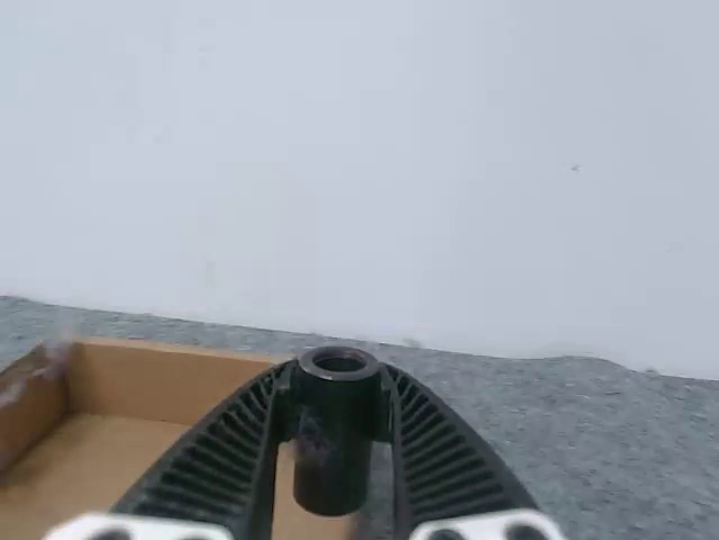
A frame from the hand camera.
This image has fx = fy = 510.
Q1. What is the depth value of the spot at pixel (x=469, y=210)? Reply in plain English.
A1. It's roughly 43.9 cm from the lens.

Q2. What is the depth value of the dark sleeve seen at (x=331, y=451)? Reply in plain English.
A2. It's roughly 11.9 cm from the lens.

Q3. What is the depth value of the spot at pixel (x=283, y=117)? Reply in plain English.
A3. It's roughly 43.2 cm from the lens.

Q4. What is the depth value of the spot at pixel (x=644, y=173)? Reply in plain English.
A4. It's roughly 41.7 cm from the lens.

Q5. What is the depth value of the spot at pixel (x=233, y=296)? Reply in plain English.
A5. It's roughly 50.8 cm from the lens.

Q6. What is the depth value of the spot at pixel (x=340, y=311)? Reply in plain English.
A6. It's roughly 49.9 cm from the lens.

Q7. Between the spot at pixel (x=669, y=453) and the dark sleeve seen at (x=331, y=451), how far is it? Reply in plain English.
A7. Straight line: 38.9 cm.

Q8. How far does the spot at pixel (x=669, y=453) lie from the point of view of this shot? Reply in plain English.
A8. Its depth is about 39.8 cm.

